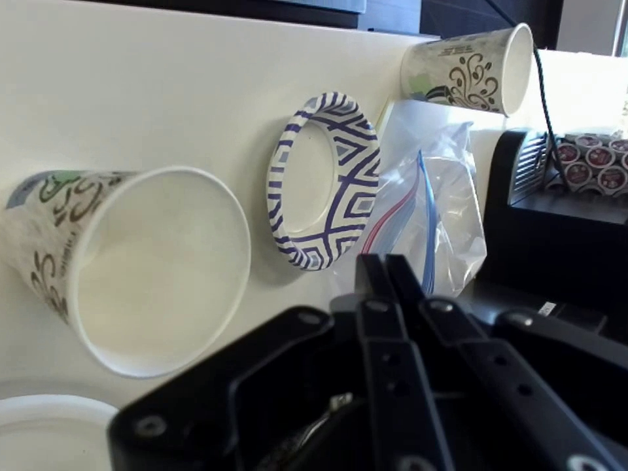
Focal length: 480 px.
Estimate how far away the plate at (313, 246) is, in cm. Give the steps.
Real size ~ 14.6 cm
Edge pixels: (305, 270), (339, 93)
Apparent size = sqrt((339 - 305)**2 + (270 - 93)**2) = 180 px
Depth = focal length * real size / apparent size = 480 * 14.6 / 180 = 38.9 cm
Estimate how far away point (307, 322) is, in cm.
11.8
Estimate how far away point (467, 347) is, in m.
0.103
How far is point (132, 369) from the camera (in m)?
0.194
